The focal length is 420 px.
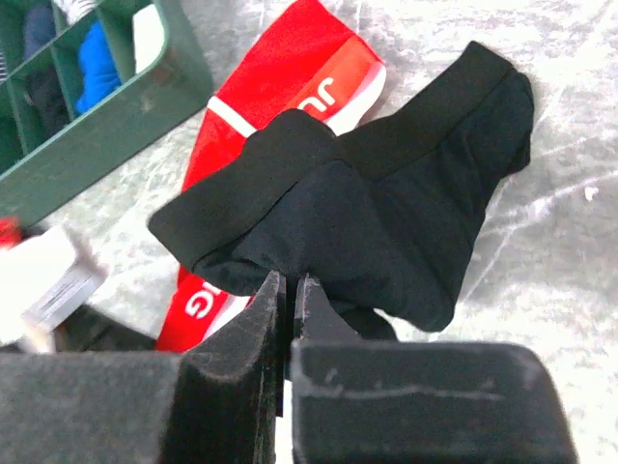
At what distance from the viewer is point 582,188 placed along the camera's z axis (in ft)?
0.927

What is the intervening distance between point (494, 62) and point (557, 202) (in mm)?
114

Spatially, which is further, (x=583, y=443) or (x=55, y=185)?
(x=55, y=185)

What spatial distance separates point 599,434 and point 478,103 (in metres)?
0.232

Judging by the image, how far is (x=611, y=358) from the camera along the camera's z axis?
0.262 metres

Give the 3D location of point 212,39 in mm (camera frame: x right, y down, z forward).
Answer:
(-96, -192, 417)

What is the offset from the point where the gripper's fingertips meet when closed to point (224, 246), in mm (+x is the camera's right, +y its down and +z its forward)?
(-31, -12, 23)

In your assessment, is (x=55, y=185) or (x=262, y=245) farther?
(x=55, y=185)

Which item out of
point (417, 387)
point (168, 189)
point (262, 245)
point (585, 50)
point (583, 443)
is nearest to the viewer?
point (417, 387)

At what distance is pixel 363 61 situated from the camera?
12.42 inches

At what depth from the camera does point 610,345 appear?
0.263 meters

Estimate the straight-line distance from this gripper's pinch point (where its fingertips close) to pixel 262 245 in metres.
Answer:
0.028

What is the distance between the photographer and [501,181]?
302 mm

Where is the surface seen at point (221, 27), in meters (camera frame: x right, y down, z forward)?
(-0.087, -0.203, 0.415)

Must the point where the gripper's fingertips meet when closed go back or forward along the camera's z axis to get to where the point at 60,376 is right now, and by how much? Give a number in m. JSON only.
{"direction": "back", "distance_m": 0.116}

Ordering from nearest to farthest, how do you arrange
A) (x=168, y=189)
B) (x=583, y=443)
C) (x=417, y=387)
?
1. (x=417, y=387)
2. (x=583, y=443)
3. (x=168, y=189)

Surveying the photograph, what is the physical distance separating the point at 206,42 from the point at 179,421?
0.445 metres

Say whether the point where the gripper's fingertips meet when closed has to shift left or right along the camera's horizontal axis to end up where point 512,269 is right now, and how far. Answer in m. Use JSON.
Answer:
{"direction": "right", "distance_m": 0.146}

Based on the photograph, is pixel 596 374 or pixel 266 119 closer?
pixel 596 374

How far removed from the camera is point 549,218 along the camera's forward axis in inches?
11.29

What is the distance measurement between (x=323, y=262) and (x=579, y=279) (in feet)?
0.674

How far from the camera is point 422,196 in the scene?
0.932ft

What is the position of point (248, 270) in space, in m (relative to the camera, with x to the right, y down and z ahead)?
(-0.025, 0.015, 0.171)

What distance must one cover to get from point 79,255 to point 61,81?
0.242 m

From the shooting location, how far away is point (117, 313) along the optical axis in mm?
403

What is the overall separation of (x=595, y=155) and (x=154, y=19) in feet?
1.263

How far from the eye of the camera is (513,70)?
1.000ft
